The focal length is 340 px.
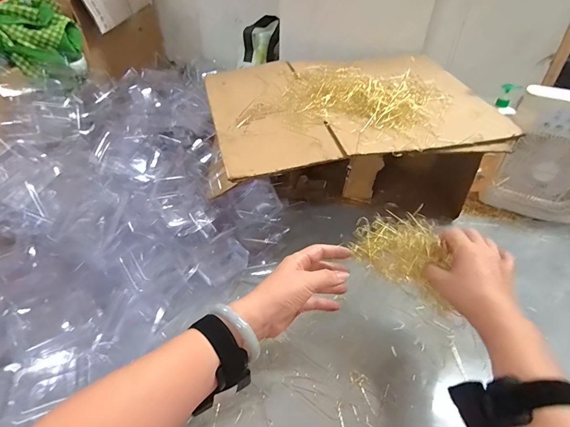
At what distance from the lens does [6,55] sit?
575 mm

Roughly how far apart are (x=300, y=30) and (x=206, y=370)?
775 mm

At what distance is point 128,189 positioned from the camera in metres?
0.531

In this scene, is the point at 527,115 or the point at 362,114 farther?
the point at 527,115

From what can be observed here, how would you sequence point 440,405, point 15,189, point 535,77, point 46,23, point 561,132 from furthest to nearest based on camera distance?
point 535,77 → point 561,132 → point 46,23 → point 15,189 → point 440,405

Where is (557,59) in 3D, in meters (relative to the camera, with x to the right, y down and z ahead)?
(0.747, -0.423, 0.937)

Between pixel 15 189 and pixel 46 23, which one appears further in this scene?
pixel 46 23

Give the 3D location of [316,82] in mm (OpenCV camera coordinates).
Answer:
(61, -251, 657)

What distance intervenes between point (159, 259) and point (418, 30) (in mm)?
758

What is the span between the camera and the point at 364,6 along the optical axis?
2.585 ft

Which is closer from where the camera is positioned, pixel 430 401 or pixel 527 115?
pixel 430 401

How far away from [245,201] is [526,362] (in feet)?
1.584

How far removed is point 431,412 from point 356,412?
92 mm

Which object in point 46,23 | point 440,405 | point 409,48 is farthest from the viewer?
point 409,48

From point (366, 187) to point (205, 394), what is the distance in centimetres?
55.5

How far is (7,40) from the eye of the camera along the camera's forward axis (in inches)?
22.01

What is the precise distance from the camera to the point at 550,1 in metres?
0.861

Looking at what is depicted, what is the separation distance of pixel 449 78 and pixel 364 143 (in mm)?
345

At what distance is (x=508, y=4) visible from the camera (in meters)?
0.875

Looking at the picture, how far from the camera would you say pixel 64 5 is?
64.2 cm

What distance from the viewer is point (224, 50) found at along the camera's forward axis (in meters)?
0.985

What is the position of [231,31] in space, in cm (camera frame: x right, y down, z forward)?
(-15.0, -51.1, 95.9)

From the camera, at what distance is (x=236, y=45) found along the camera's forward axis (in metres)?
0.974
